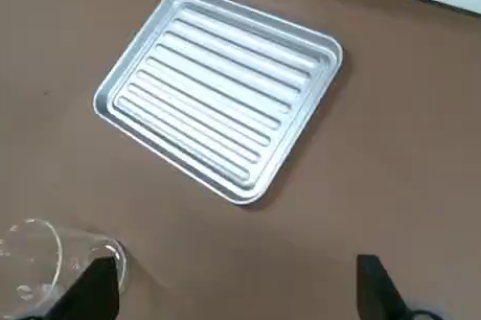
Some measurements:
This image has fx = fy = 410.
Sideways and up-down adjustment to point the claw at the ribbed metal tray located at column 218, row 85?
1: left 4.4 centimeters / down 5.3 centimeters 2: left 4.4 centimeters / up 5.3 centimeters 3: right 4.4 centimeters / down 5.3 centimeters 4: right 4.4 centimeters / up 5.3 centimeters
2: left 4.4 centimeters / up 5.3 centimeters
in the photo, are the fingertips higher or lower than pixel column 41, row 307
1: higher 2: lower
1: higher
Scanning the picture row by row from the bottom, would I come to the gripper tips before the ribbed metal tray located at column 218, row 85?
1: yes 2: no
1: yes
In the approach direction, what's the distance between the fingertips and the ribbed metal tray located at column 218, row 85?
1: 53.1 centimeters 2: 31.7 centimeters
2: 31.7 centimeters
